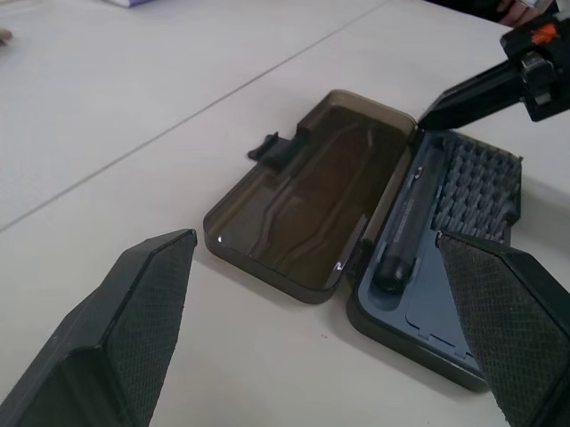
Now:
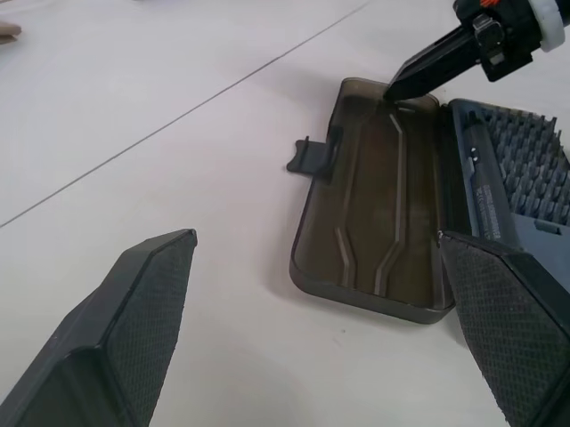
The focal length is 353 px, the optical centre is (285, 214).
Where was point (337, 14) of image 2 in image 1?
[331, 24]
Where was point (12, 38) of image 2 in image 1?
[3, 43]
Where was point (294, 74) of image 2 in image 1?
[291, 85]
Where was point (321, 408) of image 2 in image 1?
out of view
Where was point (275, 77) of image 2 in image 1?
[273, 88]
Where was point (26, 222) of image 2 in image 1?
[28, 237]
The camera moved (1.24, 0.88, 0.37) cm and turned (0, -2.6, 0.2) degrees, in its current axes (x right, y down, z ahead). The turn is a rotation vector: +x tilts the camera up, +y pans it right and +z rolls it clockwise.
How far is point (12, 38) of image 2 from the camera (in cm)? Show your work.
In image 1: (3, 43)
Lens distortion: small
With the camera's turn undone = (3, 43) rotated by (0, 2.6, -0.2) degrees = (28, 50)
Disparity in x = 28 − 12 = 16 px
Pixels from centre = 28 − 285 = -257 px
Depth = (focal length × move right − pixels from centre × move ahead) / disparity = (353 × 1.24 − (-257) × 0.37) / 16 = (437.72 − (-95.09)) / 16 = 532.81 / 16 = 33.3 cm
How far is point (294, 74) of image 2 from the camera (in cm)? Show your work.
In image 1: (291, 85)
Lens distortion: small
With the camera's turn undone = (291, 85) rotated by (0, 2.6, -0.2) degrees = (307, 85)
Disparity in x = 307 − 294 = 13 px
Pixels from centre = 307 − 285 = 22 px
Depth = (focal length × move right − pixels from centre × move ahead) / disparity = (353 × 1.24 − 22 × 0.37) / 13 = (437.72 − 8.14) / 13 = 429.58 / 13 = 33.0 cm
